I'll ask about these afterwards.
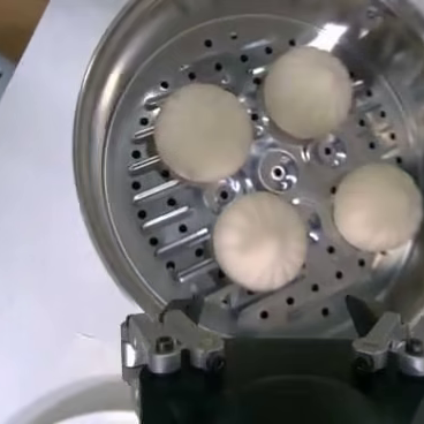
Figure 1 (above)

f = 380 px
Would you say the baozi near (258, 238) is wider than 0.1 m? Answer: No.
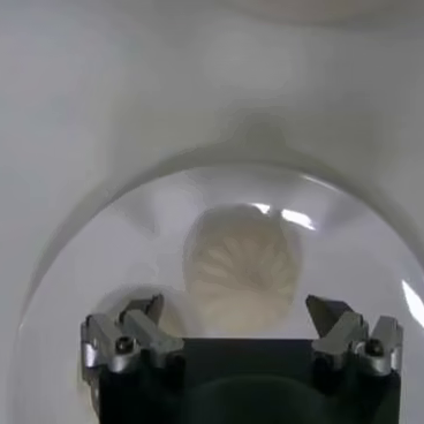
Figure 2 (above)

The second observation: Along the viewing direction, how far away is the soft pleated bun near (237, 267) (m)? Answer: 0.285
